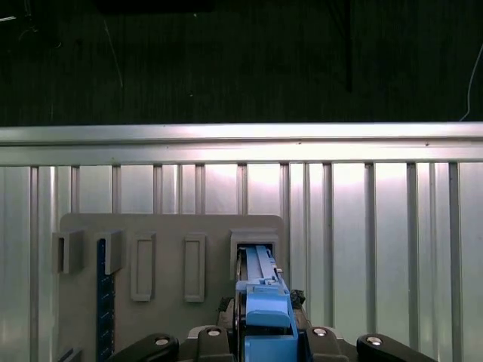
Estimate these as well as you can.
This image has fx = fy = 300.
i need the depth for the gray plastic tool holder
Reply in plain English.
Somewhere near 268 millimetres.
